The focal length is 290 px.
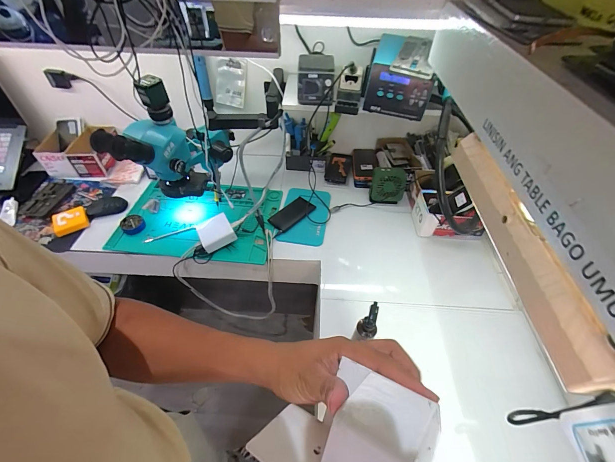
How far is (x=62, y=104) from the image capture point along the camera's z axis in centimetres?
88.8

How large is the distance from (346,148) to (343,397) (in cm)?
91.8

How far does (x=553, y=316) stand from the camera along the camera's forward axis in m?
0.229

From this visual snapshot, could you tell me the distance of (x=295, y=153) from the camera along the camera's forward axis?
97.1 cm

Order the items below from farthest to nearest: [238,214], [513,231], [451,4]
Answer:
[238,214] → [451,4] → [513,231]

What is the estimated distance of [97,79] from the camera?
0.811 metres

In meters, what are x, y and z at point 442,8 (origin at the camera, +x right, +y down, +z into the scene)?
(0.225, -0.371, 0.486)

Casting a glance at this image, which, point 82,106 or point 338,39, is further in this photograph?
point 82,106

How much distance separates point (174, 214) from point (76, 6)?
492mm

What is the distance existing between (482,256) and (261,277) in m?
0.613

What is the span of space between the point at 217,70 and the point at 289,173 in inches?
15.11

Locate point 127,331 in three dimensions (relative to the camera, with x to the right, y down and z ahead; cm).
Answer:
(-21.0, 11.8, 33.2)

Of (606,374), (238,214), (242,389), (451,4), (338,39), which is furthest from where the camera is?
(242,389)

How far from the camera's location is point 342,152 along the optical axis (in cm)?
104.3

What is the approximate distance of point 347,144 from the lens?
100.8 cm

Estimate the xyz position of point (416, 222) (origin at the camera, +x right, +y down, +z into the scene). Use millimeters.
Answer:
(308, -24, 813)

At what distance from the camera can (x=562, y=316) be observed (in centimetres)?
22.5

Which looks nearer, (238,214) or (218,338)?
(218,338)

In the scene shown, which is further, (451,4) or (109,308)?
(451,4)

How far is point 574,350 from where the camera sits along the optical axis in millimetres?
210

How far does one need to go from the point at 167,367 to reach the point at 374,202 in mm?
730

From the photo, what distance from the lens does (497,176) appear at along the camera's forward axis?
1.066 ft

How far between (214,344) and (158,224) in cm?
60.7
